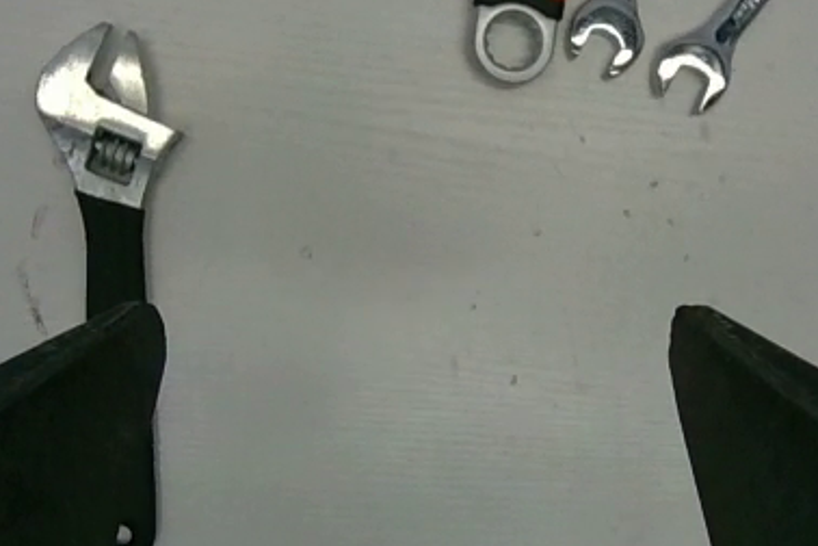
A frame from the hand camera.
Input: A person stands in front of the camera, facing it. Which of their hands, right or left, is nearer to the black-handled adjustable wrench @ column 107, row 141?
Output: Right.
Input: Which side of the black-handled adjustable wrench @ column 107, row 141 do I nudge, left or right, so it ends up farther from the middle of the image?
Output: Right.
